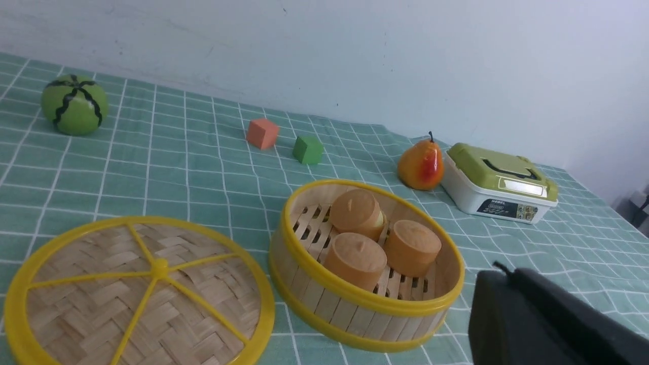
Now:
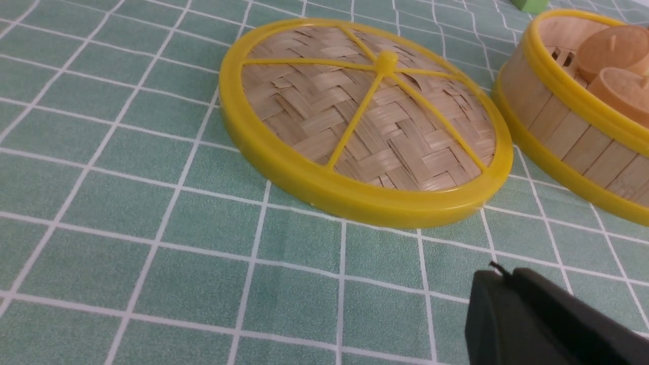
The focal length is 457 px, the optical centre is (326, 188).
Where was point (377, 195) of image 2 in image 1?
out of view
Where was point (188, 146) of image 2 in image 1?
out of view
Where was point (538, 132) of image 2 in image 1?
[295, 292]
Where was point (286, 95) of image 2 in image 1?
[67, 317]
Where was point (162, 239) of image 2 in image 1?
out of view
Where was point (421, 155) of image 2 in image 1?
[190, 346]
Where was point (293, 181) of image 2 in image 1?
out of view
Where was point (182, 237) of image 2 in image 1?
out of view
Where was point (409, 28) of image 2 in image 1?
[199, 204]
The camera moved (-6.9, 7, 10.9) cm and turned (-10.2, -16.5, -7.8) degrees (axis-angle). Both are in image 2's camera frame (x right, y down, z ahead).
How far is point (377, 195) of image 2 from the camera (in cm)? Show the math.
Same point in image 1: out of view, so can't triangulate
Depth ≈ 26.3 cm
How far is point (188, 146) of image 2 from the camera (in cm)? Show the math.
Same point in image 1: out of view, so can't triangulate
Depth ≈ 27.5 cm
